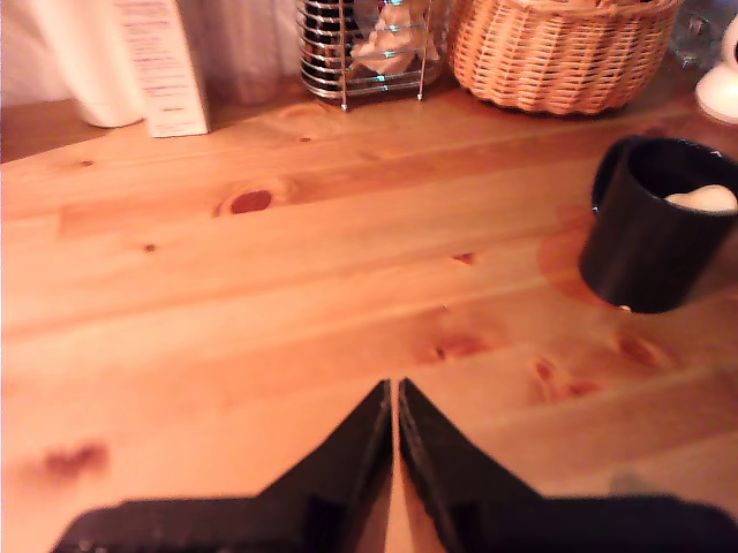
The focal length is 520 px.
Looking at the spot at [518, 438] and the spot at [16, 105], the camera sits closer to the spot at [518, 438].
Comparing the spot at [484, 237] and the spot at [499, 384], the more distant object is the spot at [484, 237].
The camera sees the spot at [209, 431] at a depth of 0.316 metres.
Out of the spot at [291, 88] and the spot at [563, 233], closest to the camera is the spot at [563, 233].
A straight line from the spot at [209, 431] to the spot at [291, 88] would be 0.415 metres long.
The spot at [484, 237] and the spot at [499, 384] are 0.139 metres apart.
